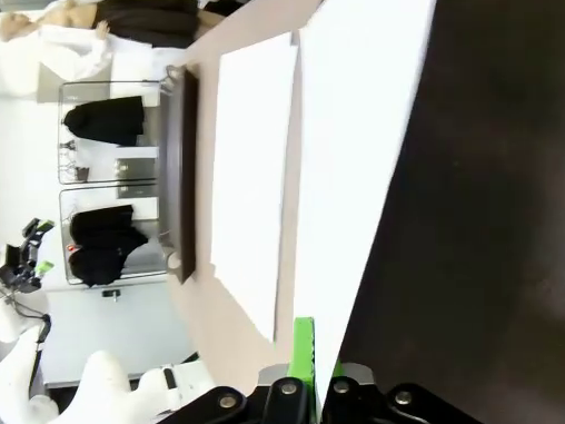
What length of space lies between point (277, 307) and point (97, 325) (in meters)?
4.966

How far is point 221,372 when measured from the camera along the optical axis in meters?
0.618

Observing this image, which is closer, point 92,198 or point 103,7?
point 103,7

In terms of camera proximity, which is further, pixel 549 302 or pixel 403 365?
pixel 403 365

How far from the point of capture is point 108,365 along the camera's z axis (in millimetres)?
914

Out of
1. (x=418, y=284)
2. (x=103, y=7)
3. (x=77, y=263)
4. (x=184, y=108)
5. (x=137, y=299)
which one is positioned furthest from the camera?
(x=137, y=299)

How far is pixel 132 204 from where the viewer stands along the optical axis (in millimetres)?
4398

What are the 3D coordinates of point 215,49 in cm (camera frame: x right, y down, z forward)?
(-10.4, -24.3, 56.5)

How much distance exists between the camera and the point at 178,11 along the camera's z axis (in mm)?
2015

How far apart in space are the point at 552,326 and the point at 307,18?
293 millimetres

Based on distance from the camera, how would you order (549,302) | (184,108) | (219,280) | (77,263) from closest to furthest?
(549,302) → (219,280) → (184,108) → (77,263)

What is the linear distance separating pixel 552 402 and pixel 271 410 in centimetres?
12.6

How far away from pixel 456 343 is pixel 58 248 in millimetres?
4853

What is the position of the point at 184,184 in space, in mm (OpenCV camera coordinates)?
(-168, -47, 669)

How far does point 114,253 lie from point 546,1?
469.2 cm

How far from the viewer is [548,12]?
0.407 ft

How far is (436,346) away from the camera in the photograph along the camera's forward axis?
0.639ft

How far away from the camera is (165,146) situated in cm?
89.6

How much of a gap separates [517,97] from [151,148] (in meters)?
4.498

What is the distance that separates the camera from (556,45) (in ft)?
0.407

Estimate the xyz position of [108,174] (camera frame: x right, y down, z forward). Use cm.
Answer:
(-195.3, -42.6, 420.6)

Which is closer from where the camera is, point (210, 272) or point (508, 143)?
point (508, 143)

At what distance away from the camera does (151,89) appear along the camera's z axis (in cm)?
416.5
